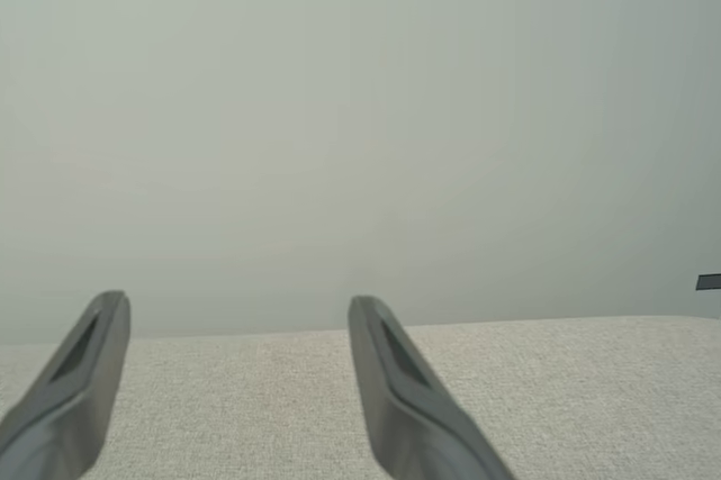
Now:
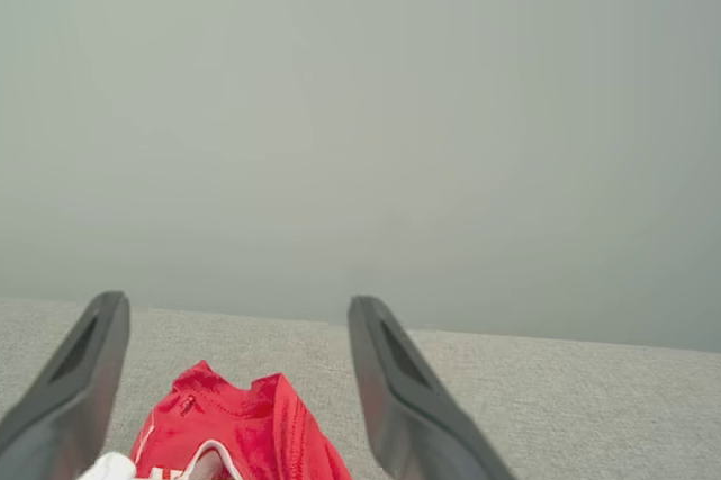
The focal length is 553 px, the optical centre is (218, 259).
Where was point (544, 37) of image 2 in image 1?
[457, 51]
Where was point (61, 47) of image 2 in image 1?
[24, 108]
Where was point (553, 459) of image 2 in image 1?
[492, 422]
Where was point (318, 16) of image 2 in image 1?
[255, 55]
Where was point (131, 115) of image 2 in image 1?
[96, 162]
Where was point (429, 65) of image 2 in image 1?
[359, 87]
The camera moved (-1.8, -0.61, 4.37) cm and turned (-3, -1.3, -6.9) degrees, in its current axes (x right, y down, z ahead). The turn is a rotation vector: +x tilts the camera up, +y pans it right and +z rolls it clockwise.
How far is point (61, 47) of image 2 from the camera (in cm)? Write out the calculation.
Match in image 1: (24, 108)
Lens distortion: small
Corrected for the turn = (24, 108) rotated by (3, 1.3, 6.9) degrees = (56, 56)
Shift in y = 56 - 47 = 9 px, too small to triangulate
Depth by eye: about 62.8 cm
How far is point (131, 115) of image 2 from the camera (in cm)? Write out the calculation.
Match in image 1: (96, 162)
Lens distortion: small
Corrected for the turn = (96, 162) rotated by (3, 1.3, 6.9) degrees = (122, 119)
Shift in x = 122 - 131 = -9 px, too small to triangulate
Depth by eye: about 64.2 cm
